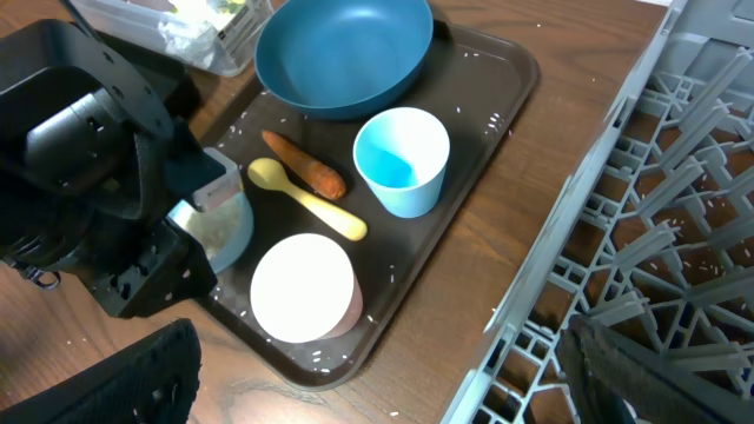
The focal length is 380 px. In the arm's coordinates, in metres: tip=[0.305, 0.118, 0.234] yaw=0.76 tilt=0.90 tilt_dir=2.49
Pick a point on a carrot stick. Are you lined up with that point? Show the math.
Carrot stick: pixel (315, 172)
Where the gripper would land, going straight down: (429, 383)
Error right in the image ≈ -0.100 m
Error up in the image ≈ 0.188 m
Image right, in the arm's axes = (cos(yaw), sin(yaw)) = (cos(0.76), sin(0.76)) = (0.725, 0.689)
Image up, in the arm's axes = (-sin(yaw), cos(yaw)) = (-0.689, 0.725)
Move = error right * image right + error up * image up = -0.100 * (0.725, 0.689) + 0.188 * (-0.689, 0.725) = (-0.202, 0.067) m
Goal = tip + move = (0.305, 0.118) + (-0.202, 0.067) = (0.103, 0.185) m
Distance to move = sqrt((-0.202)^2 + 0.067^2) = 0.213 m
Lined up (within 0.02 m)? 0.213 >= 0.02, so no
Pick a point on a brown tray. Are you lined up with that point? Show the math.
Brown tray: pixel (480, 74)
Where the gripper would land, going straight down: (429, 383)
Error right in the image ≈ 0.073 m
Error up in the image ≈ 0.310 m
Image right, in the arm's axes = (cos(yaw), sin(yaw)) = (cos(0.76), sin(0.76)) = (0.725, 0.689)
Image up, in the arm's axes = (-sin(yaw), cos(yaw)) = (-0.689, 0.725)
Move = error right * image right + error up * image up = 0.073 * (0.725, 0.689) + 0.310 * (-0.689, 0.725) = (-0.161, 0.275) m
Goal = tip + move = (0.305, 0.118) + (-0.161, 0.275) = (0.144, 0.393) m
Distance to move = sqrt((-0.161)^2 + 0.275^2) = 0.319 m
Lined up (within 0.02 m)? 0.319 >= 0.02, so no
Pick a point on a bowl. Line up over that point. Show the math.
Bowl: pixel (342, 47)
Where the gripper would land, going straight down: (429, 383)
Error right in the image ≈ -0.084 m
Error up in the image ≈ 0.372 m
Image right, in the arm's axes = (cos(yaw), sin(yaw)) = (cos(0.76), sin(0.76)) = (0.725, 0.689)
Image up, in the arm's axes = (-sin(yaw), cos(yaw)) = (-0.689, 0.725)
Move = error right * image right + error up * image up = -0.084 * (0.725, 0.689) + 0.372 * (-0.689, 0.725) = (-0.317, 0.212) m
Goal = tip + move = (0.305, 0.118) + (-0.317, 0.212) = (-0.012, 0.330) m
Distance to move = sqrt((-0.317)^2 + 0.212^2) = 0.381 m
Lined up already (within 0.02 m)? 0.381 >= 0.02, so no
